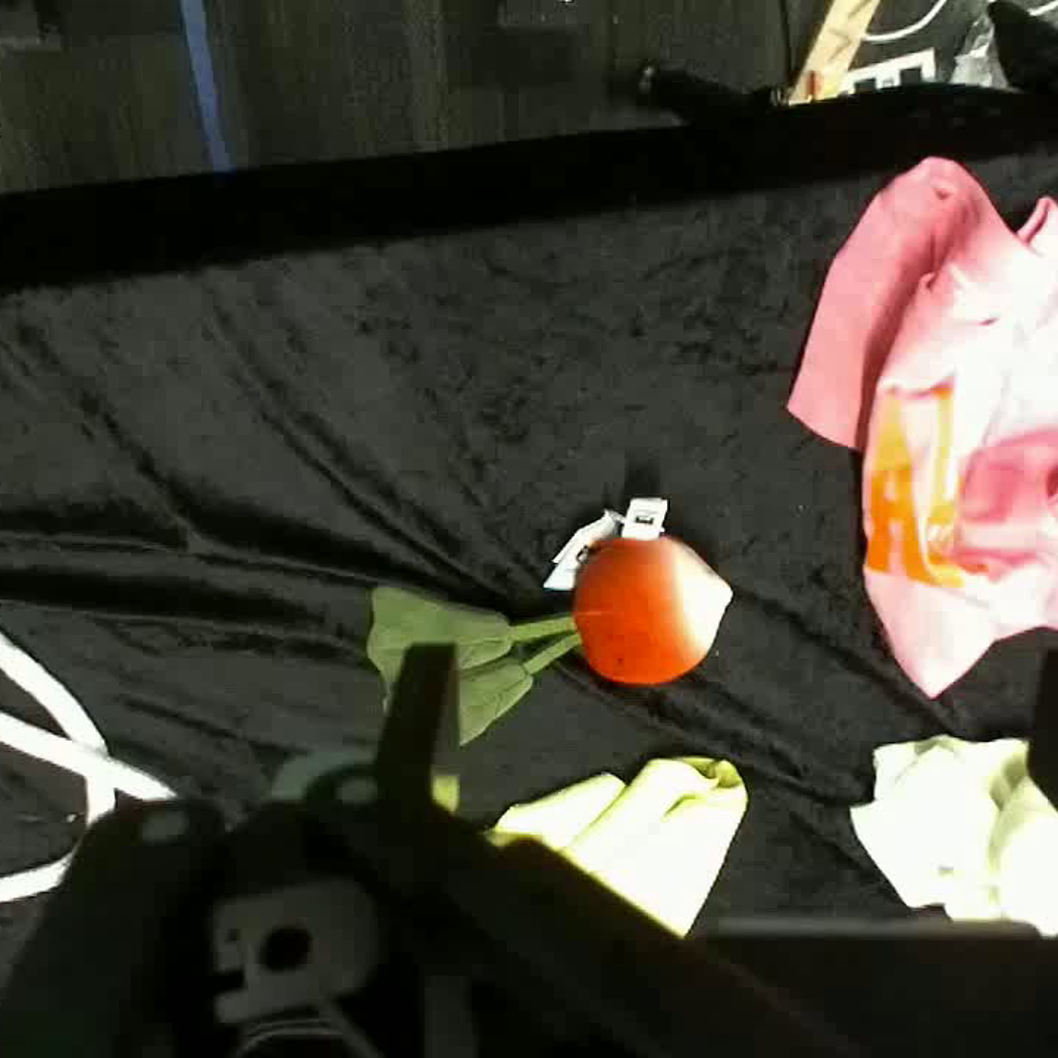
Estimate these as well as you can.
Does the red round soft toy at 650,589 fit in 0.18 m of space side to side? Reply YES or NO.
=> YES.
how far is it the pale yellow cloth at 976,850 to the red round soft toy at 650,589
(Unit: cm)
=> 31.5
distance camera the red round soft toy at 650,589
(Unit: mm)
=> 553
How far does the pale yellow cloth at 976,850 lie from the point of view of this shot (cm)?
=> 69.3
